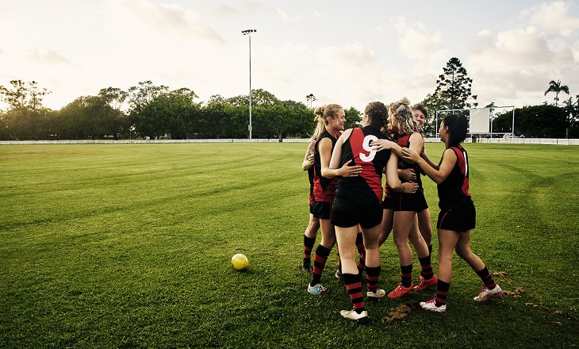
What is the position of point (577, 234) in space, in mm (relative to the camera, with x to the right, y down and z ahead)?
(5624, 1168, 6875)

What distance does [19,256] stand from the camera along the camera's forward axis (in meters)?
5.68

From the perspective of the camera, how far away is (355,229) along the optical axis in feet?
12.5

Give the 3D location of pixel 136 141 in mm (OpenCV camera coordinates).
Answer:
(-33706, -7267, 77812)

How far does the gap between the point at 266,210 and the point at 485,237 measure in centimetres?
494

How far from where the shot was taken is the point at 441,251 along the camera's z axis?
13.1ft

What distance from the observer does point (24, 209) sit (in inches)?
358

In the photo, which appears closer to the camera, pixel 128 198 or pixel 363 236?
pixel 363 236

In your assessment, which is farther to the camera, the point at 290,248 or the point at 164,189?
the point at 164,189

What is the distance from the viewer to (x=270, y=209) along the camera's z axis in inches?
361

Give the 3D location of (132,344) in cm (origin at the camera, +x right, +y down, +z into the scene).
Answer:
(-151, 163, 338)

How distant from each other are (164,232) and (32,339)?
3.65m

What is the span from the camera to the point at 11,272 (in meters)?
5.04

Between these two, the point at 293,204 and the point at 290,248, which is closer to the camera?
the point at 290,248

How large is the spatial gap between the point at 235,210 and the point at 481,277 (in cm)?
610

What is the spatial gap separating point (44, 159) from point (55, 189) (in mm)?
15569

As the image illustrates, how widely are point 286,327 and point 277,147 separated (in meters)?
38.4

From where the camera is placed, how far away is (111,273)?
5020 mm

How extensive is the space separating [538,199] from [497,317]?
823 centimetres

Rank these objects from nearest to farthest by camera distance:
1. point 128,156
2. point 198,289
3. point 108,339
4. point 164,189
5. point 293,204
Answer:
point 108,339 → point 198,289 → point 293,204 → point 164,189 → point 128,156

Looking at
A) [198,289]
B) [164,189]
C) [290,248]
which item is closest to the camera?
[198,289]

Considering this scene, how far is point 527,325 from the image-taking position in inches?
145

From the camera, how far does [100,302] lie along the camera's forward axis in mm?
4148
